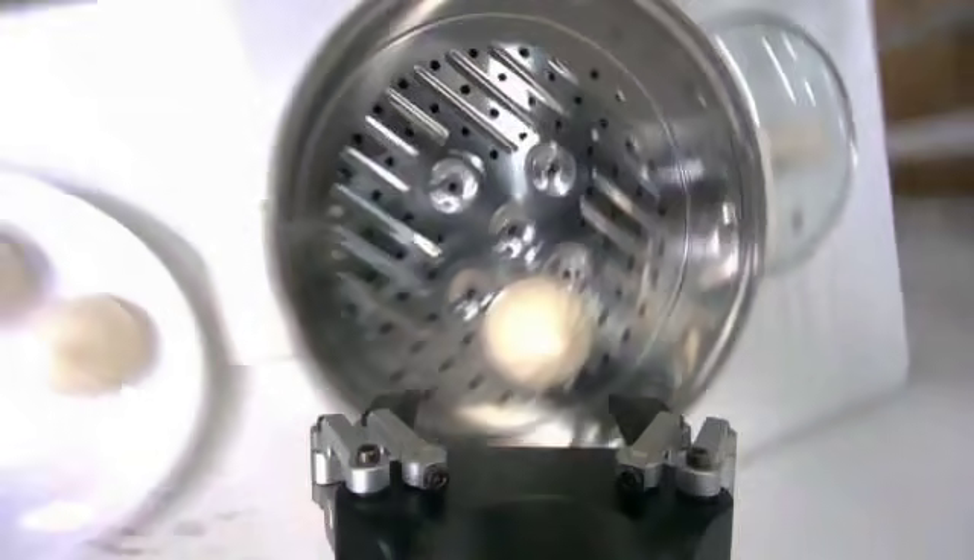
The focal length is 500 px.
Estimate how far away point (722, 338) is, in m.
0.338
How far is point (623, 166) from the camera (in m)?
0.376
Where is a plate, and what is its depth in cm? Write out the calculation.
Pixel: (95, 449)
Opposite edges: (103, 213), (103, 531)
Apparent span = 531 − 213 = 318 px
Actual span ≈ 28.4 cm
Depth = focal length × actual span / apparent span = 500 × 28.4 / 318 = 44.7 cm
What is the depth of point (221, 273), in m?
0.453
